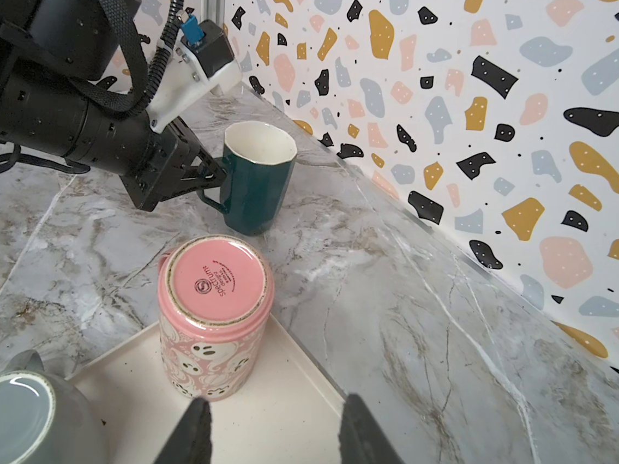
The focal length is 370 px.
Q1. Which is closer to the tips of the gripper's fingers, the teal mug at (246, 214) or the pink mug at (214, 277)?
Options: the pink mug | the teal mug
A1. the pink mug

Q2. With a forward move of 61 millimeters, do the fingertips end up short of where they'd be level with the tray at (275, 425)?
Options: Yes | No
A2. Yes

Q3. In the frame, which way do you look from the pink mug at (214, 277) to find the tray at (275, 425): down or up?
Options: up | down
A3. down

